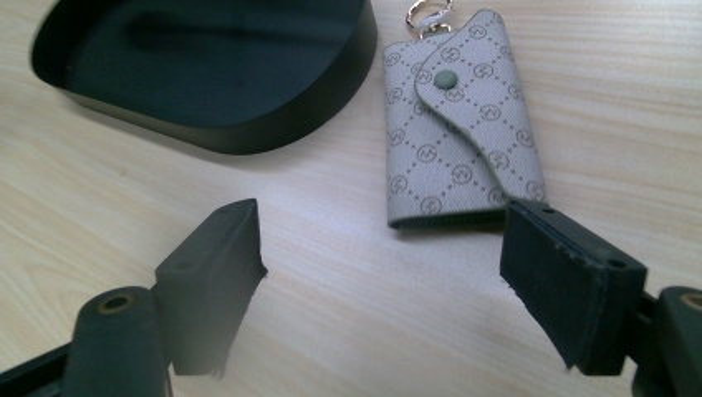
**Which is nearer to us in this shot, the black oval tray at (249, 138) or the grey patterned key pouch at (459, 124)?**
the grey patterned key pouch

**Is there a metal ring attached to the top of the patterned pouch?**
Yes, a metal ring is attached at the top of the pouch.

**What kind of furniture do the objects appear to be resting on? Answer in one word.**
Table

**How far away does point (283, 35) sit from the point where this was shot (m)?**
0.245 m

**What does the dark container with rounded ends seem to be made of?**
It seems to be made of plastic.

